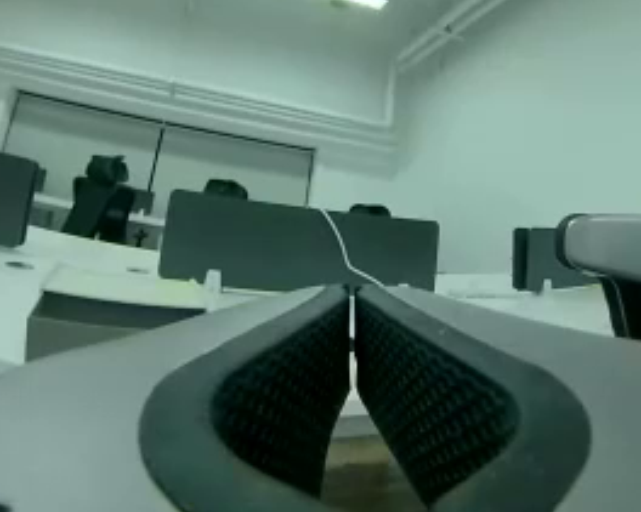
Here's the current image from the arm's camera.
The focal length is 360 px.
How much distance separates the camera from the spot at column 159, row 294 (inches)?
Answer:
22 inches
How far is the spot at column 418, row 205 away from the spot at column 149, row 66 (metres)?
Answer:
3.25 metres
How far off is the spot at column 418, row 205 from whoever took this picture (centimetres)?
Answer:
382 centimetres
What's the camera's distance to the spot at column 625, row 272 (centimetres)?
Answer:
14 centimetres
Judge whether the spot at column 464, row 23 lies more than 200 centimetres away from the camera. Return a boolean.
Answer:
True
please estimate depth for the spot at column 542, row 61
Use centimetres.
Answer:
219 centimetres
